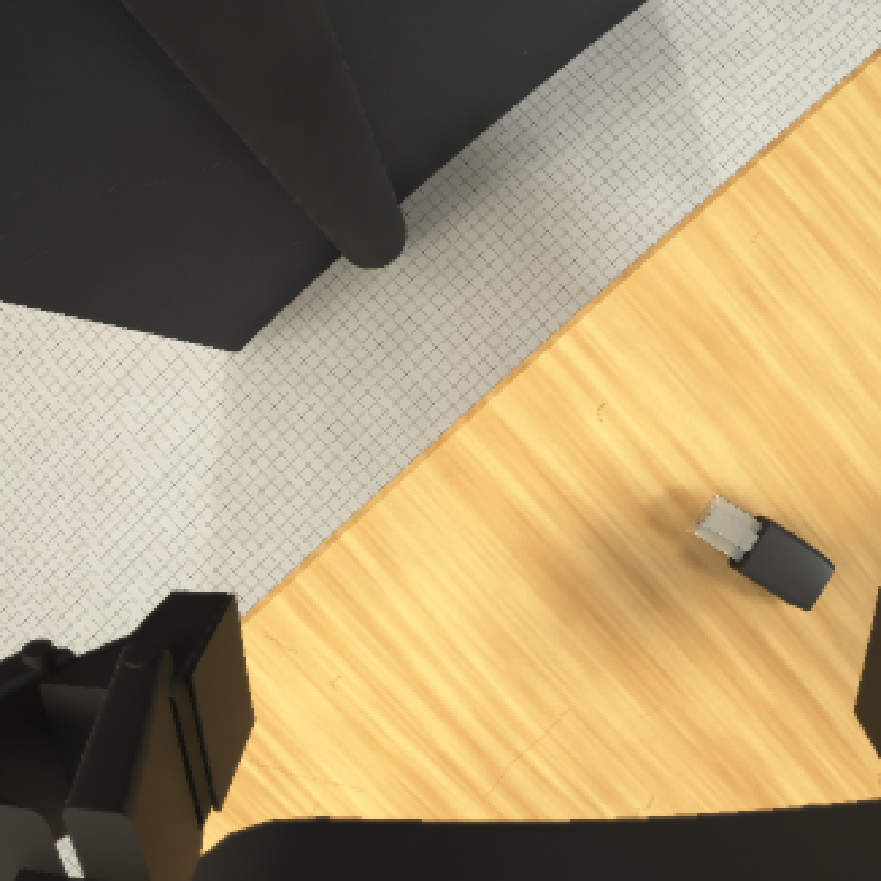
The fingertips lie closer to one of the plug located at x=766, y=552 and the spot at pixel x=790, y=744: the plug located at x=766, y=552.
